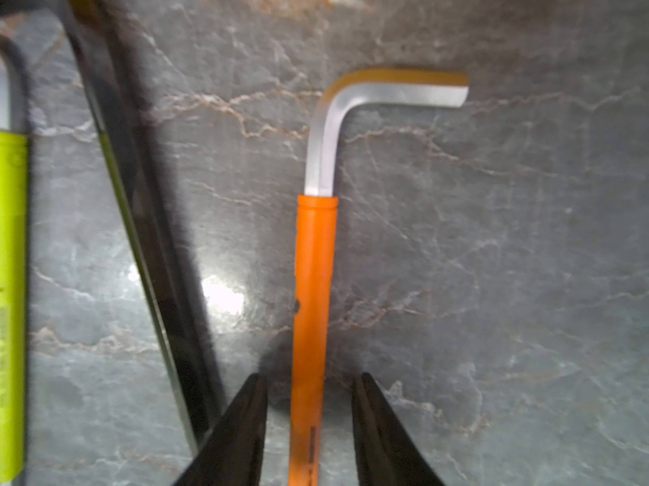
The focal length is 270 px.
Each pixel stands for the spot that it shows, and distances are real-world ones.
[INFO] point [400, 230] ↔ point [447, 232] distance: 0.014 m
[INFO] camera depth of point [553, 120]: 0.082 m
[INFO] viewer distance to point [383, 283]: 0.091 m
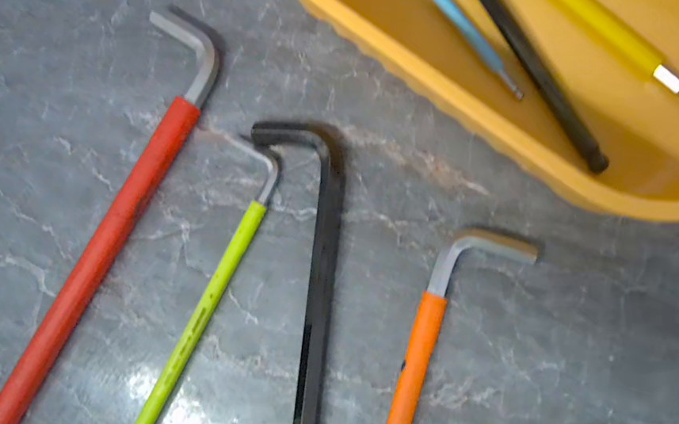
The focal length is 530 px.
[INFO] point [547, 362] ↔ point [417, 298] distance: 0.060 m
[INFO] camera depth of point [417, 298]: 0.242 m
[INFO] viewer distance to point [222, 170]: 0.274 m
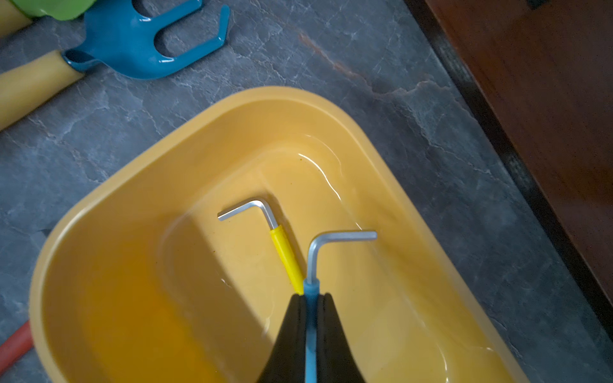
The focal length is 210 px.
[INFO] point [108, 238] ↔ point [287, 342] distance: 0.105 m
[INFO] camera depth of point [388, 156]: 0.165 m
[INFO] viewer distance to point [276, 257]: 0.155 m
